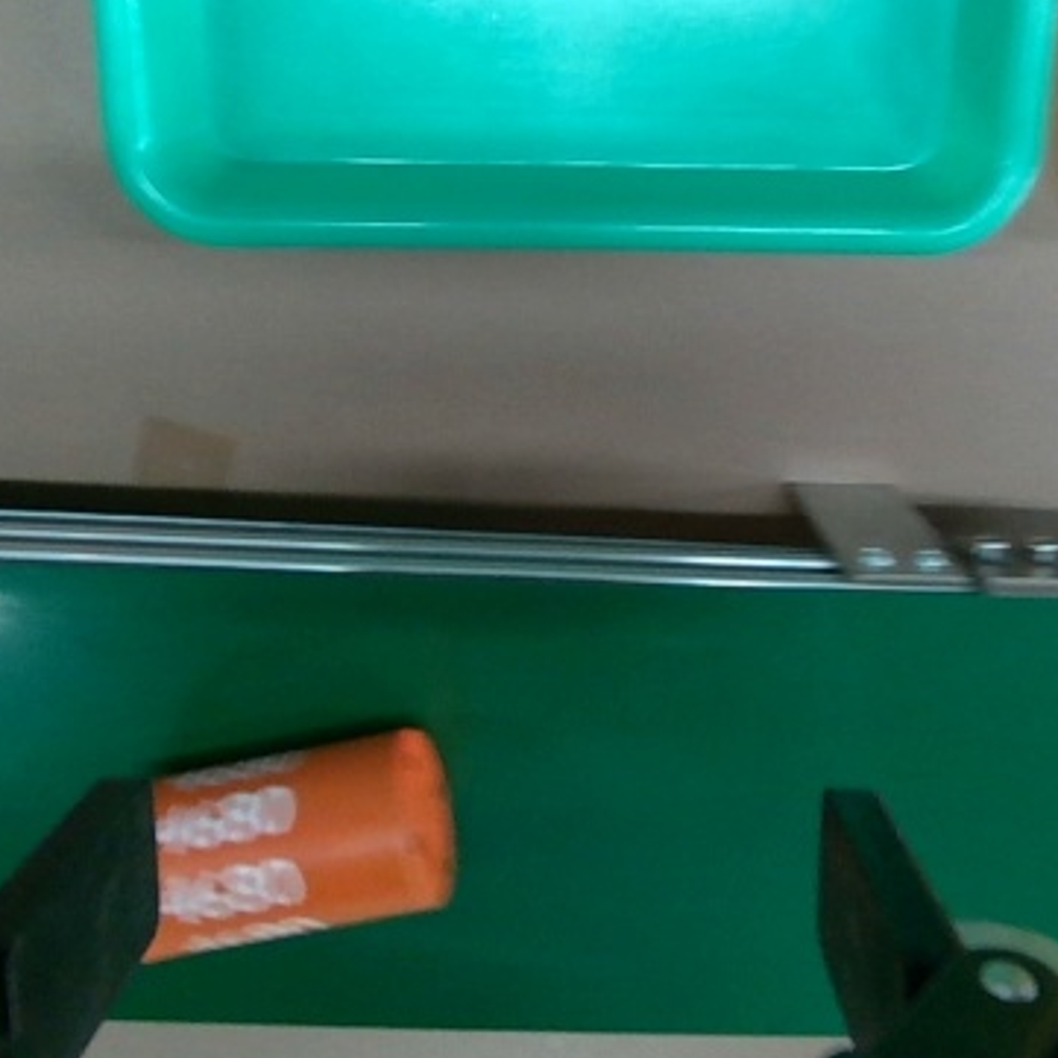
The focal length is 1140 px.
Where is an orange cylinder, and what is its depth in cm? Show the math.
Pixel: (335, 836)
Endpoints: (275, 757), (308, 929)
Size in the image = sqrt((308 - 275)^2 + (929 - 757)^2) = 175 px
Actual size: about 4.4 cm
Distance from the camera = focal length * actual size / size in the image = 1140 * 4.4 / 175 = 28.7 cm
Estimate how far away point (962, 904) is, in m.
0.327
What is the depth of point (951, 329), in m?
0.344
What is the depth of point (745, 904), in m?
0.322
